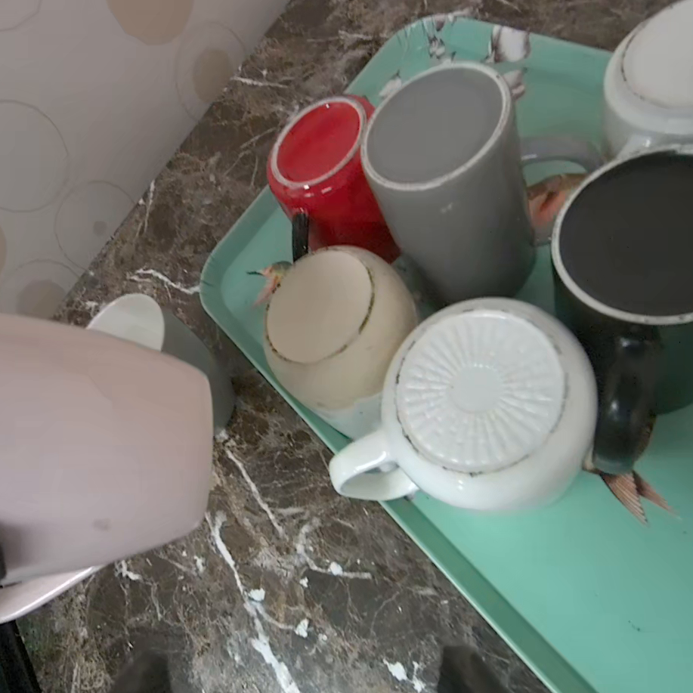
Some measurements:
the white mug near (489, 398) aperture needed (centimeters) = 9
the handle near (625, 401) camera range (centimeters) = 20
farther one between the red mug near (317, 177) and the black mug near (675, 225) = red mug
